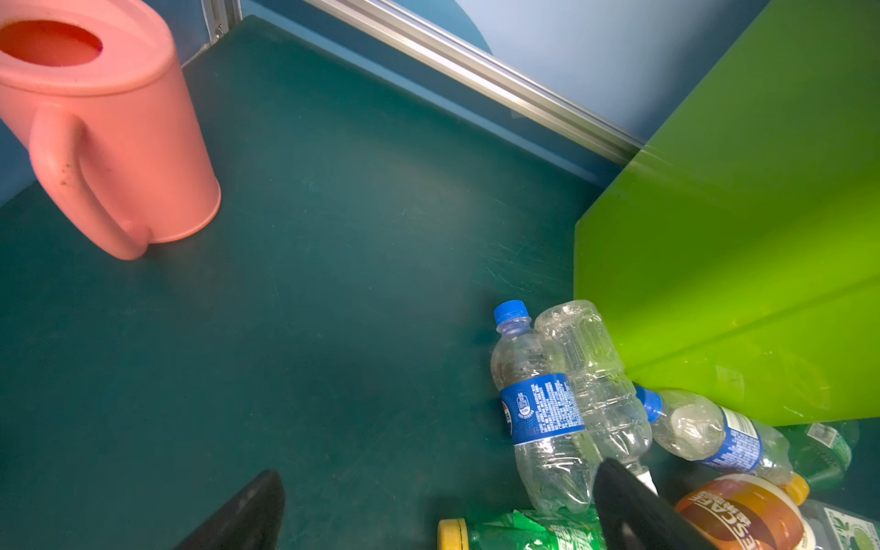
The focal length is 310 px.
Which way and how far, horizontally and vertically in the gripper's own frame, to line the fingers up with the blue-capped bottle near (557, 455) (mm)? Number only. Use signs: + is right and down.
[+91, +109]

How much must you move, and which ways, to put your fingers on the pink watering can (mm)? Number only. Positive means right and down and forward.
[-171, -99, +123]

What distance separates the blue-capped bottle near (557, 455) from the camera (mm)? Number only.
224

